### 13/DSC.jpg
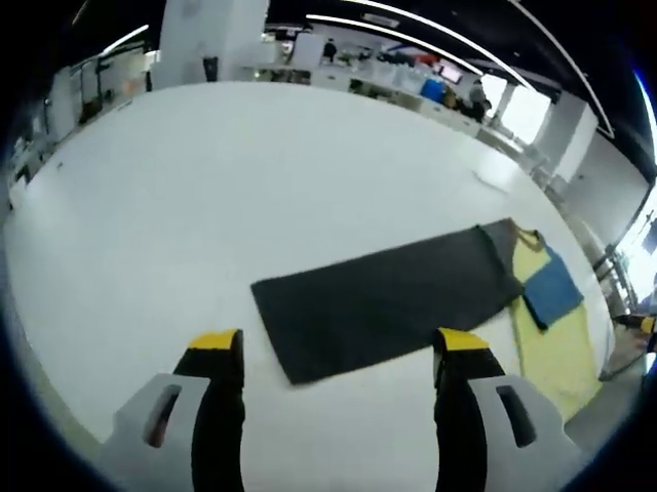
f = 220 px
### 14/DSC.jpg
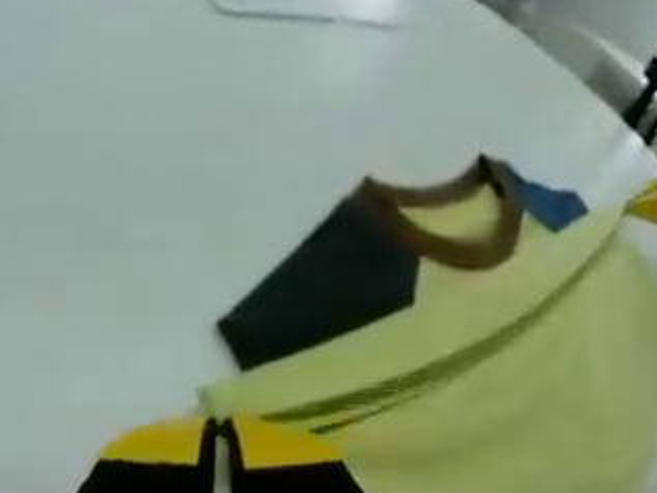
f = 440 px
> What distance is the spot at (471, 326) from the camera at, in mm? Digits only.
201
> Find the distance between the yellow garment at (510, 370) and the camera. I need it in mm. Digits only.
196
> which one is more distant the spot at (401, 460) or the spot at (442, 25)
spot at (442, 25)
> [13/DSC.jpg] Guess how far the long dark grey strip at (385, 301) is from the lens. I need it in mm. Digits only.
180
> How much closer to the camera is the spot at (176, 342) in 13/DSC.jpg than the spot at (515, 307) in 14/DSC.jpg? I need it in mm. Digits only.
104
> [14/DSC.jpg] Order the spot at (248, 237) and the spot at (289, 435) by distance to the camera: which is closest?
spot at (289, 435)
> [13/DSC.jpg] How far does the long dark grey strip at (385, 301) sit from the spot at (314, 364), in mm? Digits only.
81
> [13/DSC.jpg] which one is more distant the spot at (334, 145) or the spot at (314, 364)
spot at (334, 145)
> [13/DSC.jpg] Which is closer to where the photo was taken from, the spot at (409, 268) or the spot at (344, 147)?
spot at (409, 268)
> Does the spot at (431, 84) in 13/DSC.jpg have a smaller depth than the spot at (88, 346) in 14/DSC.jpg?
No
